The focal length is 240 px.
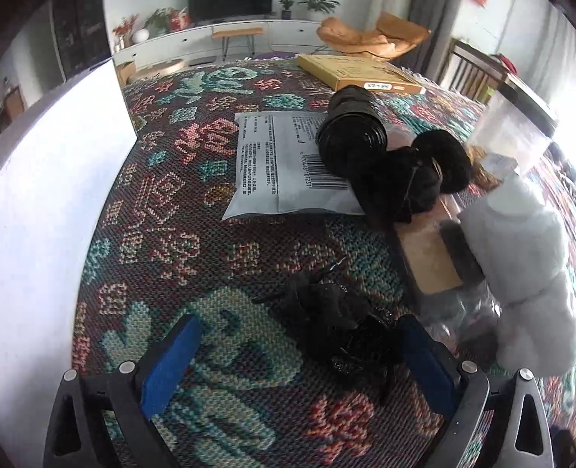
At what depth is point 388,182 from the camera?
0.118 metres

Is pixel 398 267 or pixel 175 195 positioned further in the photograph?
pixel 175 195

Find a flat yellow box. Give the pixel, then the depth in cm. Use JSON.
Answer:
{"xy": [355, 74], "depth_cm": 27.0}

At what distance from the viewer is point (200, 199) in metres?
0.153

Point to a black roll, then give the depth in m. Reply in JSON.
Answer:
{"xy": [351, 135], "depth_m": 0.117}

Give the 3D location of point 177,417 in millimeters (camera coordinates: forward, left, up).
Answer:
(81, 57, -90)

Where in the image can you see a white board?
[40, 216]

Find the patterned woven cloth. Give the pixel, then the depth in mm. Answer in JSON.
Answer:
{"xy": [201, 254], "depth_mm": 132}

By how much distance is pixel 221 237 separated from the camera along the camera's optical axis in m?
0.138

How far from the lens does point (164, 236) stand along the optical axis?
136mm

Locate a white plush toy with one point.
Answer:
(524,270)

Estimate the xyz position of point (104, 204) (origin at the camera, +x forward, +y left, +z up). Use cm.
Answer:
(14.8, 14.9, 2.6)

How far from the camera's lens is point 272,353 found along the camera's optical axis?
10.5cm

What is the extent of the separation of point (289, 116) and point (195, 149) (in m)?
0.083

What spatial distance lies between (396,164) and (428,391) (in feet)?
0.379

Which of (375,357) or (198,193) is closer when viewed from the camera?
(375,357)

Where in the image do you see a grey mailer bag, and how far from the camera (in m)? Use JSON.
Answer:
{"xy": [282, 166], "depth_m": 0.139}

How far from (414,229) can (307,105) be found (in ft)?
0.594

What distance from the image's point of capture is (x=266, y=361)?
103 mm

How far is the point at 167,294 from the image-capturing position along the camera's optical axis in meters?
0.117

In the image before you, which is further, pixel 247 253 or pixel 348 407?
pixel 247 253

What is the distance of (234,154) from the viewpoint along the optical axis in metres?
0.180

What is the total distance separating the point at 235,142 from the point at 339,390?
0.637 ft
